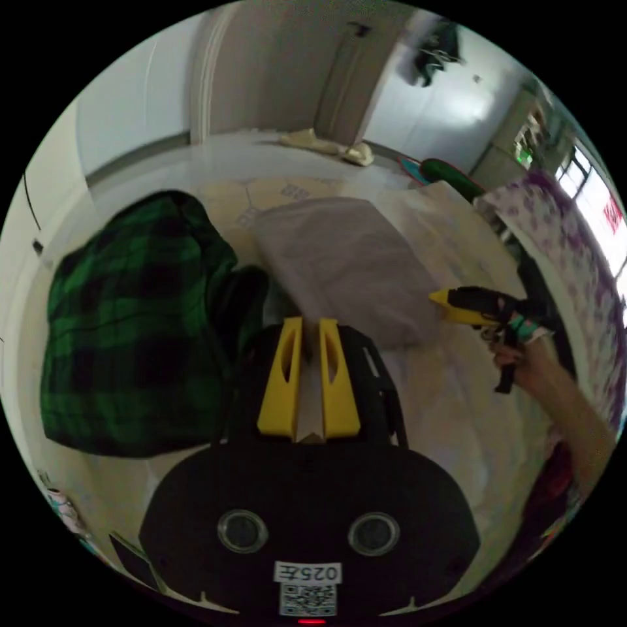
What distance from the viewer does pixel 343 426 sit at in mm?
63

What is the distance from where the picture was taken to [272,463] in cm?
4.5
